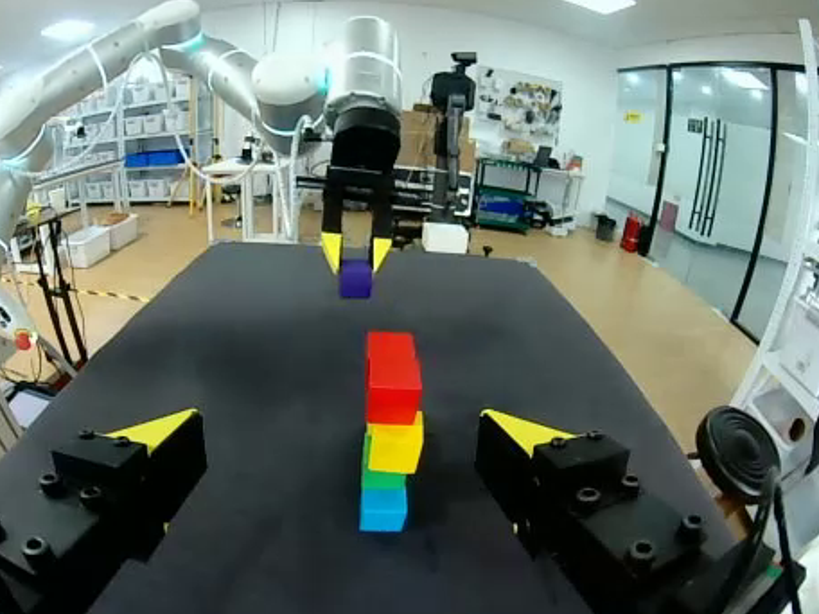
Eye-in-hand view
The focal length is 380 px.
### The spot occupied by the red cube @ (392, 363) is where the small purple cube @ (356, 270) needs to end up; what move in the camera's left/right, up/down and forward/back directions gets it there?
Right by 21 mm, down by 62 mm, back by 140 mm.

### Is the red cube @ (392, 363) narrow enough to fit between gripper fingers that open to 60 mm? True or false?
True.

### As seen in the frame, should the red cube @ (392, 363) be carried up or down to reach the blue cube @ (385, 503)?
Down.

### To drag the yellow cube @ (397, 444) across to the small purple cube @ (356, 270), does it go up or down in the image?
Up.

### to bring the yellow cube @ (397, 444) to the small purple cube @ (356, 270), closer to camera or farther from camera?
Farther.

